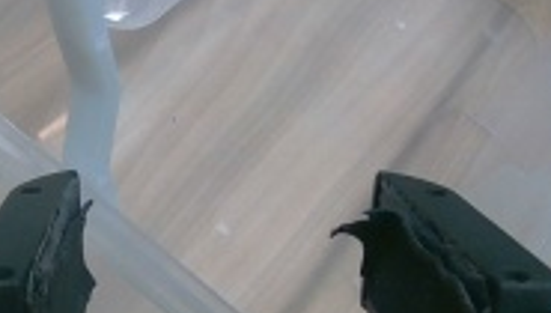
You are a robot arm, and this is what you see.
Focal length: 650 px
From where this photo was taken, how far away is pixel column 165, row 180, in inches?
10.1 in, roughly.
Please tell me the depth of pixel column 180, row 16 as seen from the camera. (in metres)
Looks like 0.304 m.
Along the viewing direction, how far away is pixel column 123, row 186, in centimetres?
Its depth is about 24.7 cm.
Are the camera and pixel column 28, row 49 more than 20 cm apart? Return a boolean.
True
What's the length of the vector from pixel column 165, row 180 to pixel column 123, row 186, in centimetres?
Close to 1.7 cm.
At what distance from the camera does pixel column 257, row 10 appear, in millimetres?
I'd say 324 mm.
